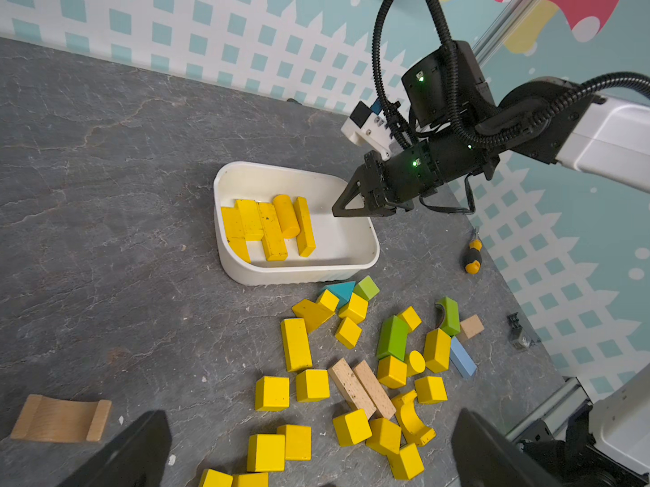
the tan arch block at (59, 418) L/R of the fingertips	Left.
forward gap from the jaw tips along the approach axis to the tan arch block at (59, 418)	10.7 cm.
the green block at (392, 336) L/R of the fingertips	Right.
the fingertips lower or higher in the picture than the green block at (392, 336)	Lower.
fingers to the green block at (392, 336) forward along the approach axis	28.5 cm.
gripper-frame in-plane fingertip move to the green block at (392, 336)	Right by 12.5 cm / down by 20.5 cm.
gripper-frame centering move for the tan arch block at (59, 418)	Left by 21.0 cm / down by 13.8 cm.
